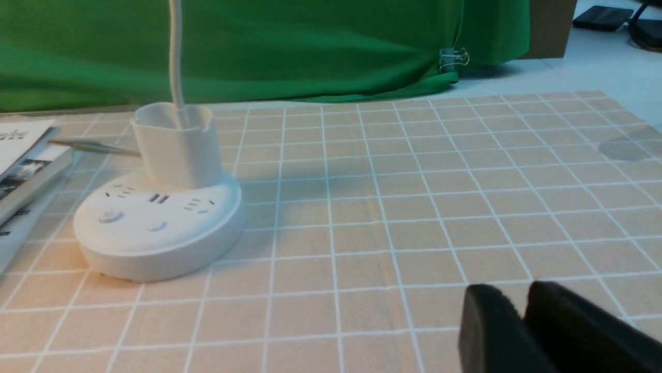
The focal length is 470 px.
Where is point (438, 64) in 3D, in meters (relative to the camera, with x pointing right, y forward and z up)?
(0.134, 0.644, 0.179)

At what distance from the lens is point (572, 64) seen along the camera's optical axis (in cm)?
74.7

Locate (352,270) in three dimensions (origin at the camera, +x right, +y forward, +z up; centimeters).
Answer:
(0.9, 36.9, -5.9)

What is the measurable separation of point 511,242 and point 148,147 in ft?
1.038

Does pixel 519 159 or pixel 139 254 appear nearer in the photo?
pixel 139 254

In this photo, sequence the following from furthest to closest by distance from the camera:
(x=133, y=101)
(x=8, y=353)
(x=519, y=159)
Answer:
(x=133, y=101), (x=519, y=159), (x=8, y=353)

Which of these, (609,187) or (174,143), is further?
(609,187)

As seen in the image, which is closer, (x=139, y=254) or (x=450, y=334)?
(x=450, y=334)

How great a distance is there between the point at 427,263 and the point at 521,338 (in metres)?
0.289

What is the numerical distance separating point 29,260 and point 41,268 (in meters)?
0.018

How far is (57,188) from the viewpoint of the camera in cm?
47.2

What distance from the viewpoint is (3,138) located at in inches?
18.36

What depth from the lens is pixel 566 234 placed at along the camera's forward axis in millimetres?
402

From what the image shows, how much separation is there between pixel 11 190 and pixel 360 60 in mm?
426

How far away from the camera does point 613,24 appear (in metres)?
0.908

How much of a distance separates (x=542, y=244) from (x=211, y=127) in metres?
0.293

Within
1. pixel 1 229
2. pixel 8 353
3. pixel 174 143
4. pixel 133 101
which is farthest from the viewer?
pixel 133 101

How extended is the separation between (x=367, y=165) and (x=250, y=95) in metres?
0.229

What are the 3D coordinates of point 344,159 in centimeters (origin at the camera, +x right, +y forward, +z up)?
(0.4, 51.2, 3.9)

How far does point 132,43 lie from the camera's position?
0.584 meters

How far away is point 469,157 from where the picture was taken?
1.682 feet

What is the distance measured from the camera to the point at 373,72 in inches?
25.47

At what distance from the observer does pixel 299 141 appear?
21.57 inches
